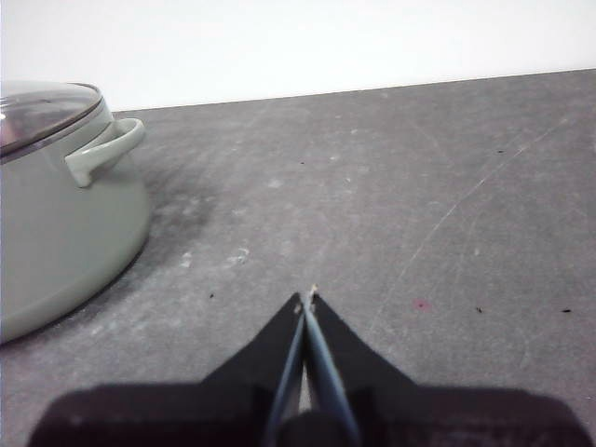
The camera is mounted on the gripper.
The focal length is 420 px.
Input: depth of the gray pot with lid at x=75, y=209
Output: 29.7 centimetres
